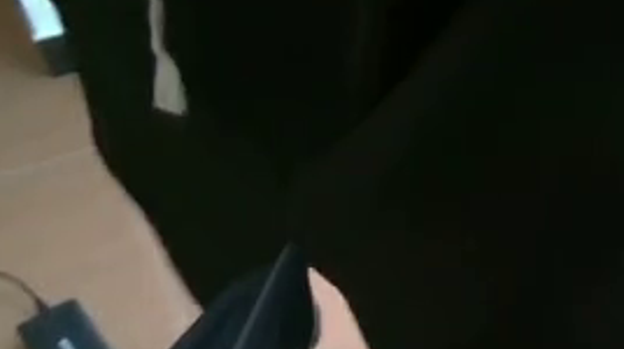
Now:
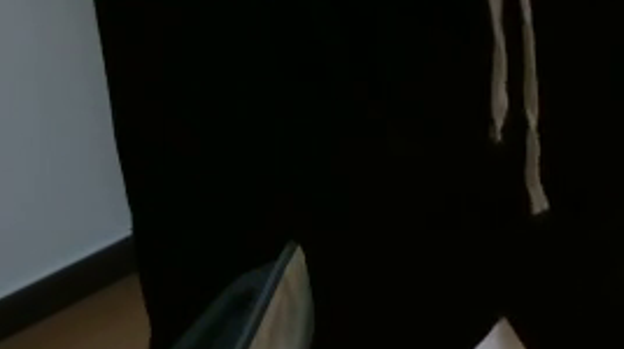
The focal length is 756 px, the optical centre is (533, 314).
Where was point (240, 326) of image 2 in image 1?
on the gripper
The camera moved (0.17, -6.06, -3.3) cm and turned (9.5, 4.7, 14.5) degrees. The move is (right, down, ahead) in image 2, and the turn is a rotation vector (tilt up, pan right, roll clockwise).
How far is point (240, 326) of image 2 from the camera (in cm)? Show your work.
Same point in image 1: it moves with the camera, so can't triangulate
Depth by eye ≈ 11.9 cm
